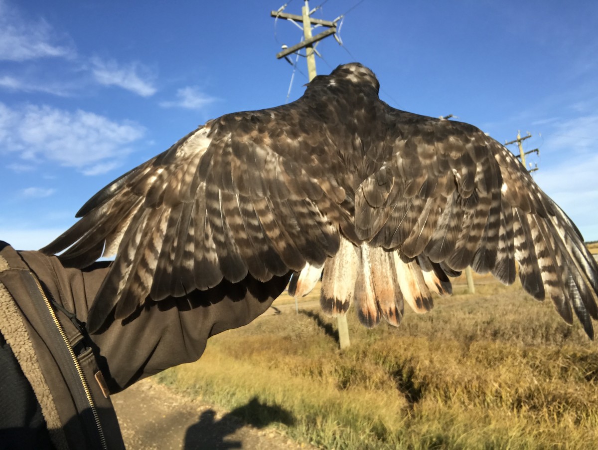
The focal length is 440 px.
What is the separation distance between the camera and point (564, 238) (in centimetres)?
291

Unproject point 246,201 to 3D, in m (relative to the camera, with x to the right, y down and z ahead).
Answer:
(-0.28, -0.13, 2.35)

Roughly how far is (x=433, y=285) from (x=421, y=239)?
413 millimetres

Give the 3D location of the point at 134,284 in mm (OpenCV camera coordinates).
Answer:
(-765, 274, 2035)

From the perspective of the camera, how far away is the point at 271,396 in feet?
29.9

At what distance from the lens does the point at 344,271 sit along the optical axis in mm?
2670

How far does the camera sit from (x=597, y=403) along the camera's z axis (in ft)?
20.1

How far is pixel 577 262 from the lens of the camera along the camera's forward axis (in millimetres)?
2852

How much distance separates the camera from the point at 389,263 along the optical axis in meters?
2.79

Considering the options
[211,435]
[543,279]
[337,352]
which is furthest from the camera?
[337,352]

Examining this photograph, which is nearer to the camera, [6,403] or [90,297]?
[6,403]

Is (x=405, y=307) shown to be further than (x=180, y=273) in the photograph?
Yes

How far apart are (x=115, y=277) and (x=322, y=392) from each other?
297 inches

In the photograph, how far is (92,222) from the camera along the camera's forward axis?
2.21 metres

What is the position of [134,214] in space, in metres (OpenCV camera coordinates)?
(-0.86, -0.06, 2.29)

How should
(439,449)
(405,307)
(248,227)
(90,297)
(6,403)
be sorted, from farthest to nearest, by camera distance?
1. (405,307)
2. (439,449)
3. (248,227)
4. (90,297)
5. (6,403)

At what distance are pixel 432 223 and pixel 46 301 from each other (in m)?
2.05

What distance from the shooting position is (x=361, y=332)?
14.7 meters

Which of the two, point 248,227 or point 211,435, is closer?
point 248,227

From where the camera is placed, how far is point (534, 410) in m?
6.58

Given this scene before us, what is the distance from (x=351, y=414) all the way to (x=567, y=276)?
18.5 ft

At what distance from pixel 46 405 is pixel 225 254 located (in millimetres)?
1016

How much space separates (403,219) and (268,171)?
878mm
